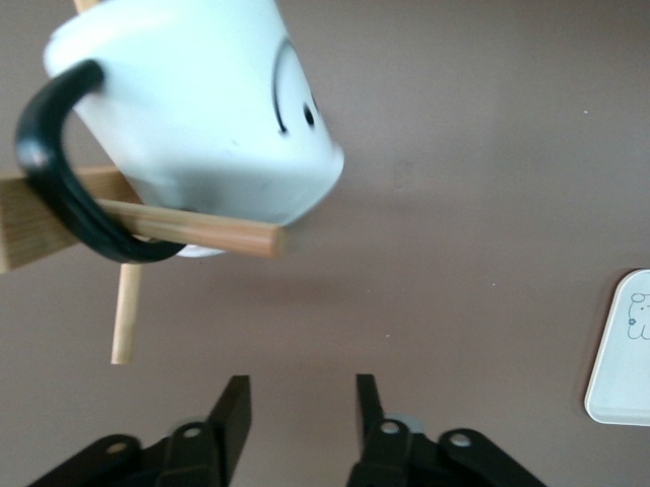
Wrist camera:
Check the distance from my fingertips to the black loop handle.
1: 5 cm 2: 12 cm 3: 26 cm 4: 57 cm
2

